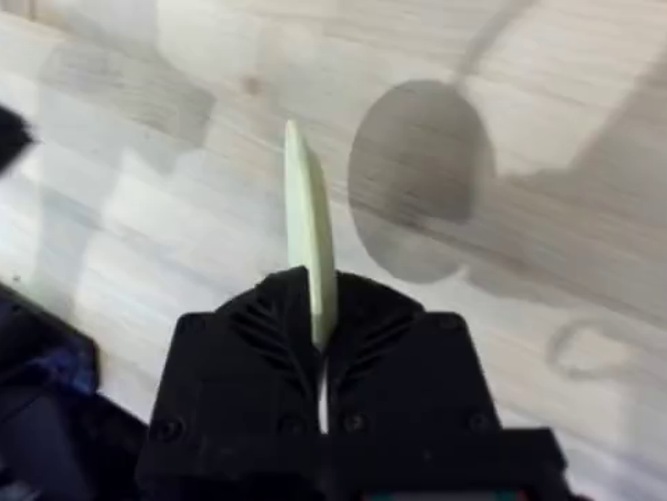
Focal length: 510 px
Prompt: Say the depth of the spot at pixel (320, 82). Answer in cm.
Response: 29

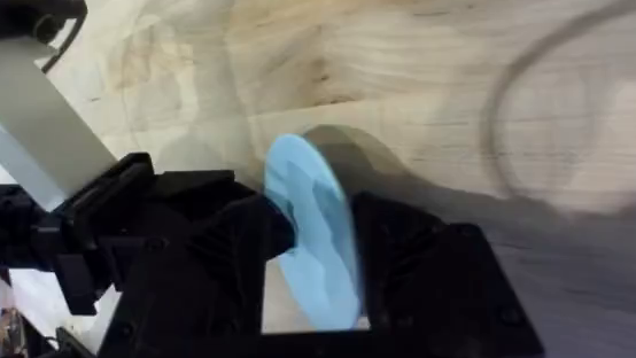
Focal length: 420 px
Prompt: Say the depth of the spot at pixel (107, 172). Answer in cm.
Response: 26

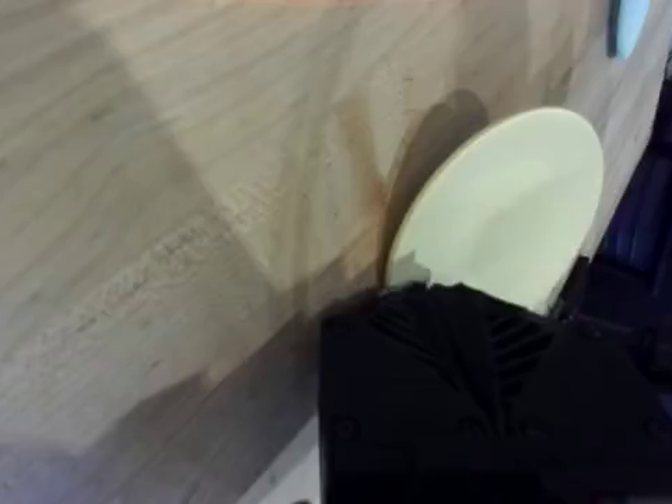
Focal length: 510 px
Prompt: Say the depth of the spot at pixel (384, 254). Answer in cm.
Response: 18

